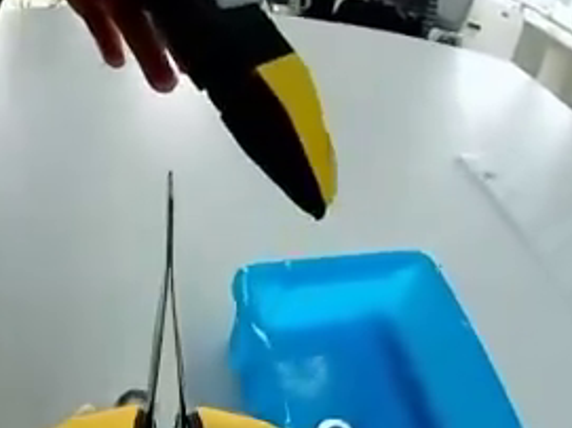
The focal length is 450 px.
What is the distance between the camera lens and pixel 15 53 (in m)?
0.452

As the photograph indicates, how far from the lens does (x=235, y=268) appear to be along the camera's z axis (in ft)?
0.920

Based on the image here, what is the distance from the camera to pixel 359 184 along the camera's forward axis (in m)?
0.391

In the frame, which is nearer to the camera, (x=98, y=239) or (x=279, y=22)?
(x=98, y=239)

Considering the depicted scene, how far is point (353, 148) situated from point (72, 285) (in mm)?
296

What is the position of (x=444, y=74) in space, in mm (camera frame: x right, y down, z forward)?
(287, -235, 724)

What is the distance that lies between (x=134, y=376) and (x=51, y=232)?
0.385 ft

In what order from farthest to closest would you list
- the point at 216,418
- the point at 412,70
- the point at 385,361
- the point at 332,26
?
the point at 332,26 → the point at 412,70 → the point at 385,361 → the point at 216,418

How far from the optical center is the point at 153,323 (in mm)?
233

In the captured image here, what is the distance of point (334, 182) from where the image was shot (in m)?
0.139

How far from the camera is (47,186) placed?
29.1cm

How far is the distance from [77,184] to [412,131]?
1.219ft

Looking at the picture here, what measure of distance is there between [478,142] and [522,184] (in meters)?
0.084

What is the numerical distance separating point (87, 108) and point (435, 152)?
1.210 feet

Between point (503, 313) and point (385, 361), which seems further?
point (503, 313)

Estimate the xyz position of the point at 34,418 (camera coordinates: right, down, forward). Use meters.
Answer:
(-0.113, 0.100, 0.171)

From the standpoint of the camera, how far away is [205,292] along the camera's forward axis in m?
0.261

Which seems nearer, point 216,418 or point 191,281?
point 216,418

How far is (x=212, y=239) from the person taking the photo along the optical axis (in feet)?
0.968

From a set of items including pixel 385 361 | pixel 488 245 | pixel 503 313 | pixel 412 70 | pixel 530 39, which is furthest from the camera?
pixel 530 39

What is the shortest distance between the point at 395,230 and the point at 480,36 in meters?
3.351

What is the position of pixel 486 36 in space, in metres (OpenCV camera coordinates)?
(1.592, -1.287, 2.964)

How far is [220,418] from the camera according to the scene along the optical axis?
4.06 inches
